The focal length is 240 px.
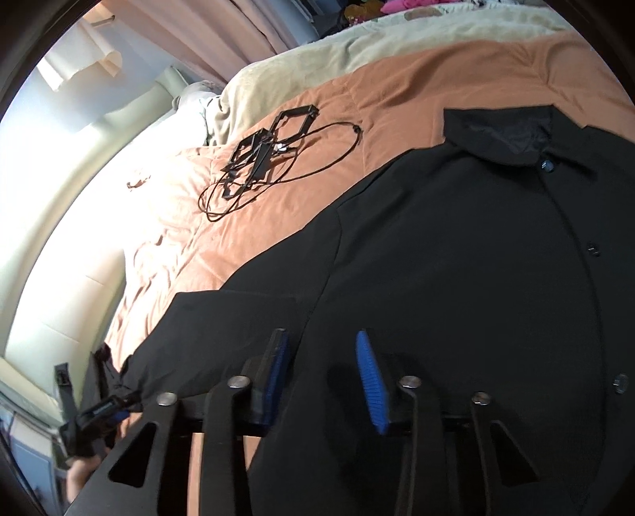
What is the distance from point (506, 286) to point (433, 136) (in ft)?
0.77

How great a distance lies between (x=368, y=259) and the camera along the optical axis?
17.4cm

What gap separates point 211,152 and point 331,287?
24.17 inches

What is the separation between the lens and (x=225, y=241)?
374 mm

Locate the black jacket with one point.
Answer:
[457, 278]

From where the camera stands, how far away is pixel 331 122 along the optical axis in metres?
0.40

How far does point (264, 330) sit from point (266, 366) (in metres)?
0.10

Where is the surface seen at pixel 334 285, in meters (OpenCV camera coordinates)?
(0.010, 0.009, 0.180)

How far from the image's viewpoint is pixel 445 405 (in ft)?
0.22

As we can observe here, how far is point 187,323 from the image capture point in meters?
0.24

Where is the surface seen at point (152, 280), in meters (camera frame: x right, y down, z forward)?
(-0.403, 0.019, 0.483)

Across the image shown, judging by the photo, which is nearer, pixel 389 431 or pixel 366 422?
pixel 389 431

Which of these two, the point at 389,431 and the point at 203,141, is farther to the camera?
the point at 203,141

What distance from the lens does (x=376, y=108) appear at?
356mm

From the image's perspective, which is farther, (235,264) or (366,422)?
(235,264)

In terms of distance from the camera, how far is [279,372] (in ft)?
0.28

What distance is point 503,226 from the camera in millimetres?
127

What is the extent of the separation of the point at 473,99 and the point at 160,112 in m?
1.38
